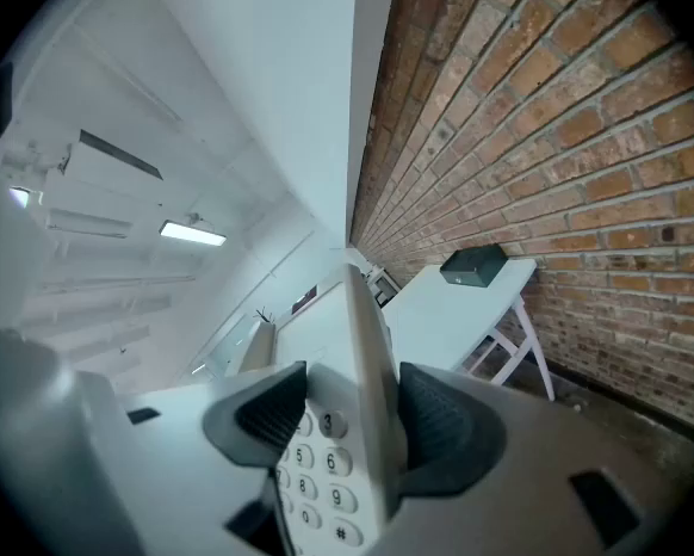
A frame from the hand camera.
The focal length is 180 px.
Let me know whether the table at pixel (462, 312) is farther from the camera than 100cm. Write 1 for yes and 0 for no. 0
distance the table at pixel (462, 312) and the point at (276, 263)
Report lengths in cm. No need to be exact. 357cm.
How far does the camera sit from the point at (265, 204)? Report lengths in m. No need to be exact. 3.25m.
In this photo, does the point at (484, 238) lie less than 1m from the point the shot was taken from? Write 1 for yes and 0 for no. 1
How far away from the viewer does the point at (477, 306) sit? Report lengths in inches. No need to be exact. 19in.
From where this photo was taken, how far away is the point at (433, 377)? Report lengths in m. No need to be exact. 0.07m.
